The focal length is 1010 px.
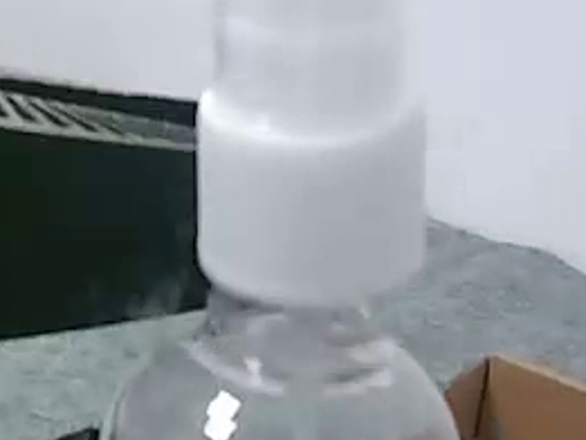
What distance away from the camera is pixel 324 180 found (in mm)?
92

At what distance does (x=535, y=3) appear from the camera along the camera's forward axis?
0.505 m

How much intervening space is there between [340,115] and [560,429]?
10.32 inches

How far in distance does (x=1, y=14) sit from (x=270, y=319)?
2.559 feet

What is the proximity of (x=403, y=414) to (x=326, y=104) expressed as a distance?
42mm

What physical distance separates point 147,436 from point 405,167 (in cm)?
4.3

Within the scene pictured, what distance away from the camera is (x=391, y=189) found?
9.5 centimetres

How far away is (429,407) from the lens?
0.120m

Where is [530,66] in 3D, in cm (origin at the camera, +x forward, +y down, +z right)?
(51.5, -7.7, 11.9)

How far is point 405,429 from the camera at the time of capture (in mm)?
115

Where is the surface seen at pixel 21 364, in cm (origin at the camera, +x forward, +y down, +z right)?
(40.3, 5.8, -10.9)

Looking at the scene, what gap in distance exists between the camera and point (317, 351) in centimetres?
10.7

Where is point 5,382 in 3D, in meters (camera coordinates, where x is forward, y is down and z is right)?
(0.390, 0.064, -0.112)

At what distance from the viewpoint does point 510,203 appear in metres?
0.542

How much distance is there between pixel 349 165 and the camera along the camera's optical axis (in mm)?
92

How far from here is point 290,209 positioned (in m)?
0.093
